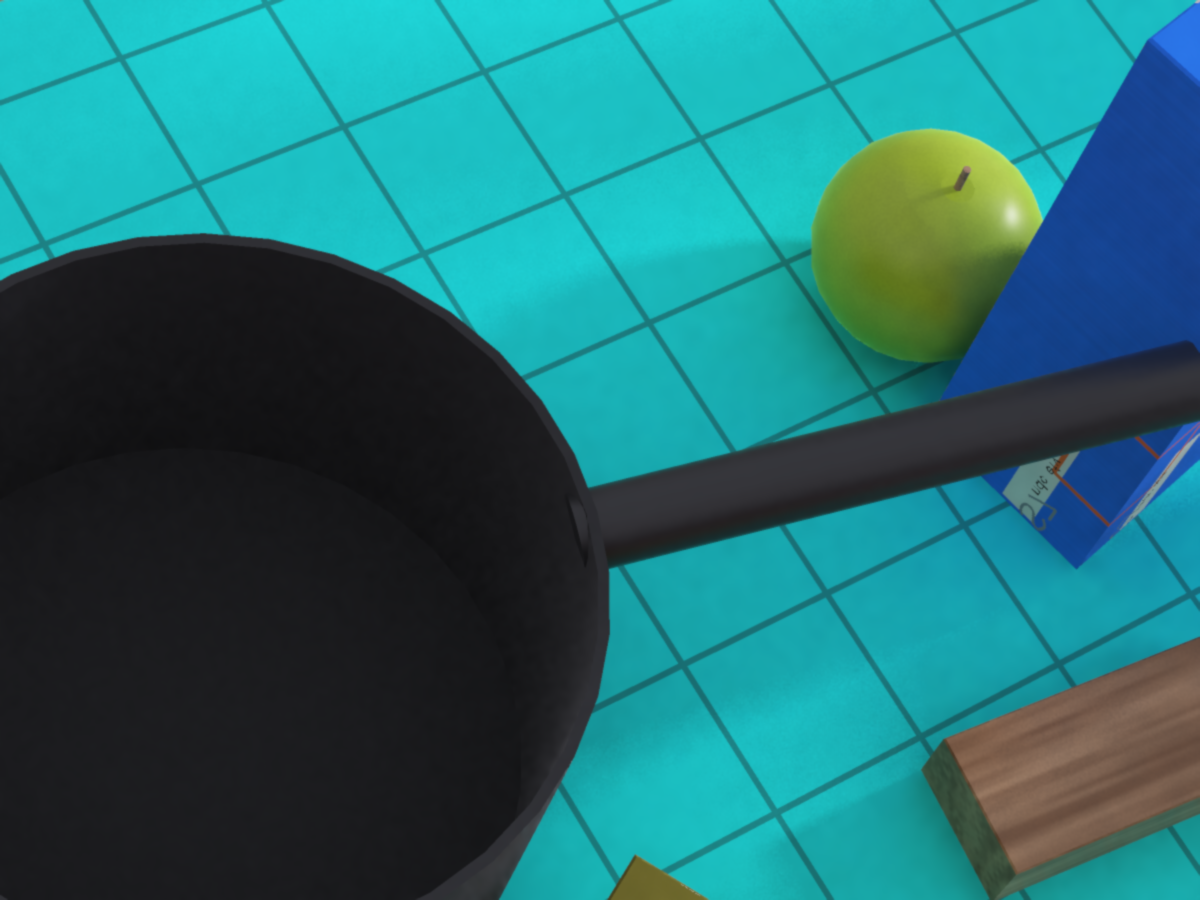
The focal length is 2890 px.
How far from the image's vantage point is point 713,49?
966 millimetres

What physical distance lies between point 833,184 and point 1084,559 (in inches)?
5.48

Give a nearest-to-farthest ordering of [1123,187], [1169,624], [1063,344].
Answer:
[1123,187], [1063,344], [1169,624]

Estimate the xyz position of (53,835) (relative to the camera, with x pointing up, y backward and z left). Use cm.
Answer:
(-10.6, -79.5, 15.0)

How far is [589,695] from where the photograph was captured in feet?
2.365

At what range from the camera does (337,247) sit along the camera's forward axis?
90.4 centimetres

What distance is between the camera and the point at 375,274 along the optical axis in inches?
30.20

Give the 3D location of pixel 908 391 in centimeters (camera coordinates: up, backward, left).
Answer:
(1.9, -91.6, -9.8)

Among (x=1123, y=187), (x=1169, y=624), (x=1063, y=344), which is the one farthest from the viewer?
(x=1169, y=624)

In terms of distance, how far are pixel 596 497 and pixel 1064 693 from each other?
179 millimetres

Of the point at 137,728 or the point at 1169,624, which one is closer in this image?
the point at 137,728

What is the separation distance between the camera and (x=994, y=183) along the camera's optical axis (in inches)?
34.57

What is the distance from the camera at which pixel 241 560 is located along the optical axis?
33.22 inches

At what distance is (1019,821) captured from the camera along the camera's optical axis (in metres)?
0.825

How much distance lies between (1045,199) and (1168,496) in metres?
0.113

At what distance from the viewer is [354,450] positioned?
0.842 meters

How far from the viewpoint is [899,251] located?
0.869 metres

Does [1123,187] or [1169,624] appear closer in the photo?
[1123,187]

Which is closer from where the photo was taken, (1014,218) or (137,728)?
(137,728)

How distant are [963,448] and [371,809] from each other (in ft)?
0.651

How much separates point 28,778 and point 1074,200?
1.082ft

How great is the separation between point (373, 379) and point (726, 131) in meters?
0.198

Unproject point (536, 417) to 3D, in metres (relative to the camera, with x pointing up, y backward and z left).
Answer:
(0.009, -0.758, 0.017)
